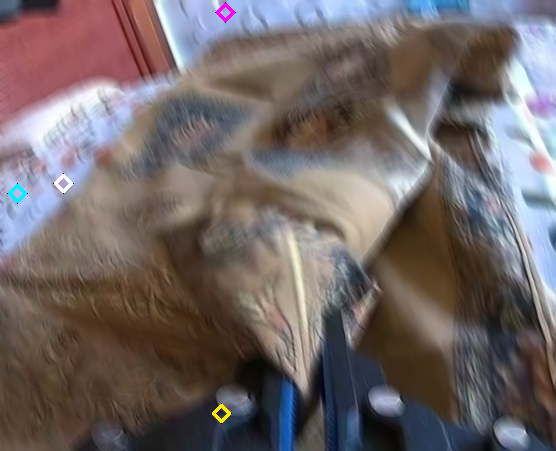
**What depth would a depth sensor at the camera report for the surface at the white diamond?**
407 mm.

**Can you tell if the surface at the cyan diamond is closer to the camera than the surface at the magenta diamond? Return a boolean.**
True

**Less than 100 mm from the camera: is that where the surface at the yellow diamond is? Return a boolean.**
True

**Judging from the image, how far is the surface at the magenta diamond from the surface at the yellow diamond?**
2422 mm.

